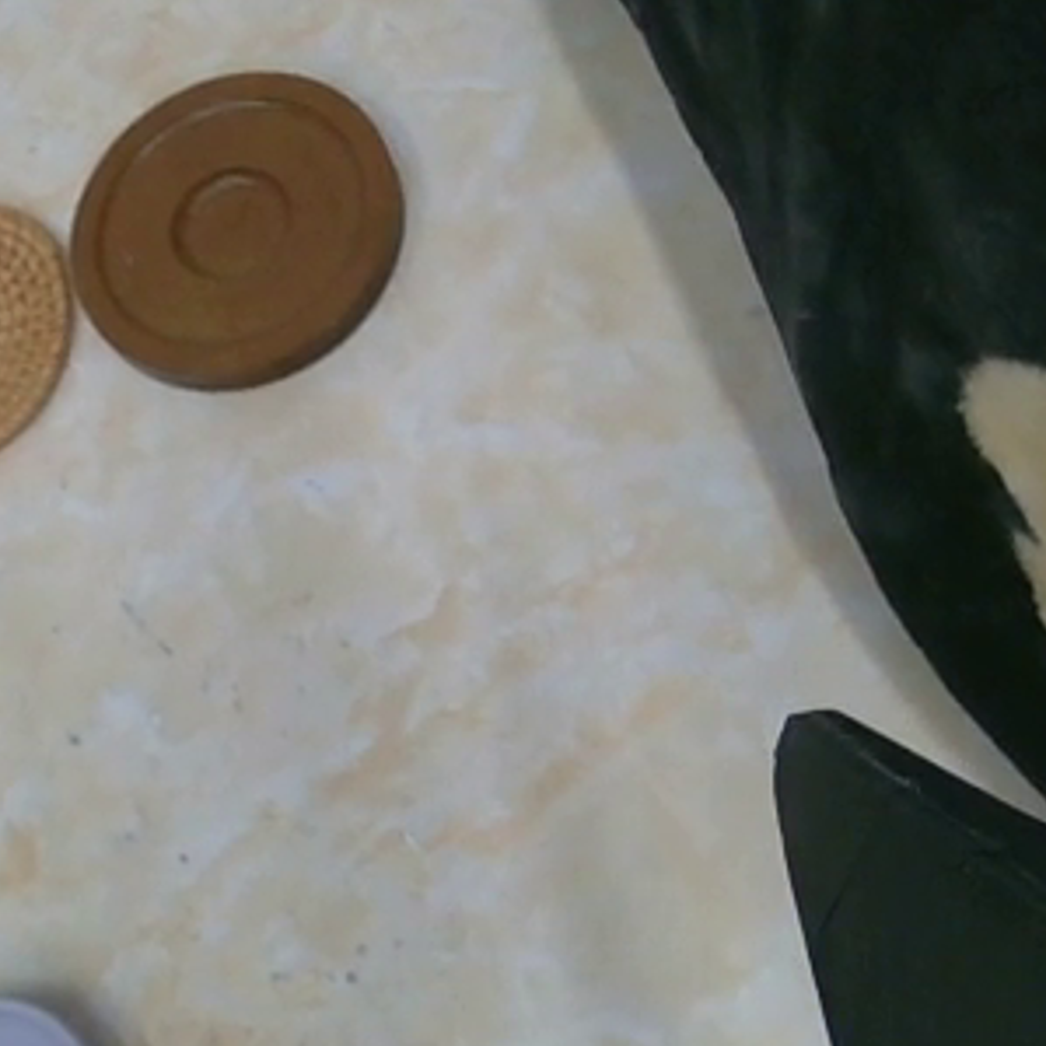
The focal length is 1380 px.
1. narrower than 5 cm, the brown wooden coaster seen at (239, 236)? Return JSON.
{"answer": false}
